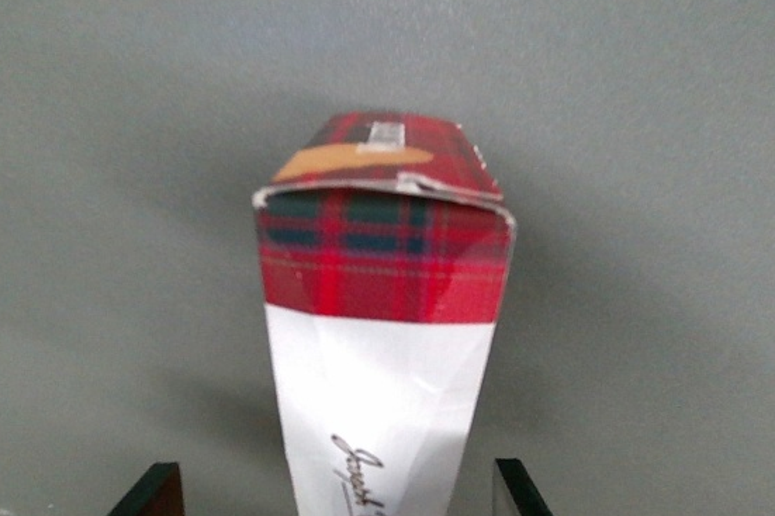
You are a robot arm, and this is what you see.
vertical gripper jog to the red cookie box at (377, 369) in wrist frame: Up 4.9 cm
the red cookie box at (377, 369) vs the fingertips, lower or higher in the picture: Higher
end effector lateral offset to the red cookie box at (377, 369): Right 1.2 cm
